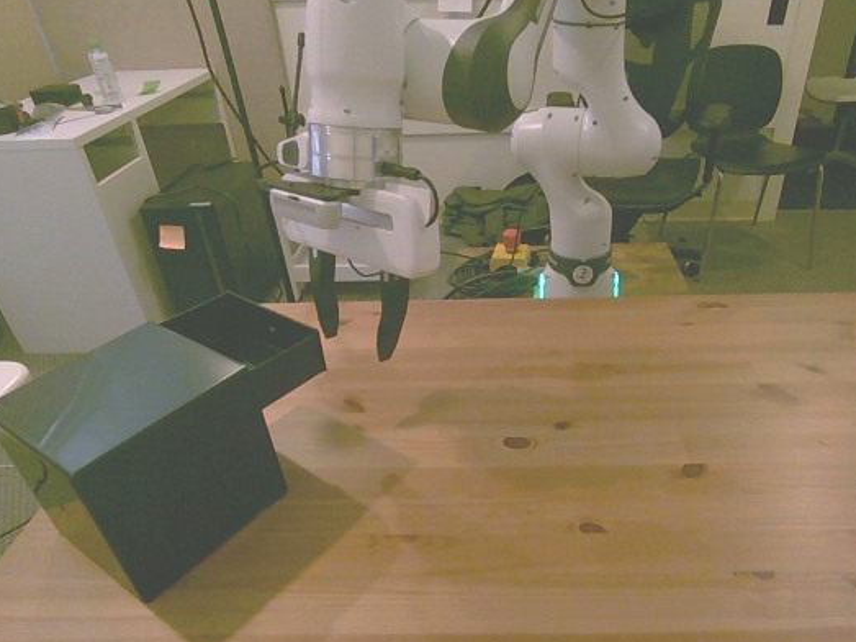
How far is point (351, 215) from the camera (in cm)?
60.2
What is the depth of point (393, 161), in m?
0.58
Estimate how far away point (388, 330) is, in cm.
62.5
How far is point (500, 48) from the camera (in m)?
0.56
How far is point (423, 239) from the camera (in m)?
0.56
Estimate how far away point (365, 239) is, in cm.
59.3
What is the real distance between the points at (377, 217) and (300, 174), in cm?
10.0
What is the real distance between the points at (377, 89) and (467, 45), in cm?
8.9
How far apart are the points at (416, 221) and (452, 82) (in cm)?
13.4
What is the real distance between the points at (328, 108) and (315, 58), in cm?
4.1
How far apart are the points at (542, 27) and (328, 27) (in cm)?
21.9
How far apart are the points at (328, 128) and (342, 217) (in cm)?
8.5
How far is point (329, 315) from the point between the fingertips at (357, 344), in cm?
4.7
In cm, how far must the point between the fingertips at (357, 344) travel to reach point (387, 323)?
6.8
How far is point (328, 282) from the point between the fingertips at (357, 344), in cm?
7.2
